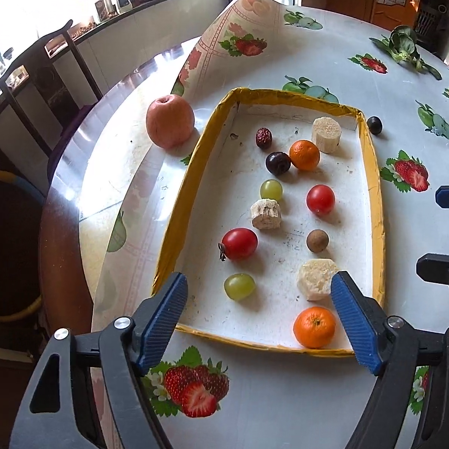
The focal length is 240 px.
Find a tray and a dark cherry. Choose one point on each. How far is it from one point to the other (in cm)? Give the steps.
Tray: at (227, 172), depth ≈ 27.4 cm
Dark cherry: at (277, 161), depth ≈ 25.5 cm
Difference across the image ≈ 5.9 cm
Depth difference = 27.4 - 25.5 = 1.9 cm
Distance = √(difference across the image² + depth difference²) = √(5.9² + 1.9²) = 6.2 cm
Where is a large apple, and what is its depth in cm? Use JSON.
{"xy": [170, 116], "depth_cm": 26.2}
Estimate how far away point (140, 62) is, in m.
1.003
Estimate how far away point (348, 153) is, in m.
0.286
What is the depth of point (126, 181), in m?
0.322
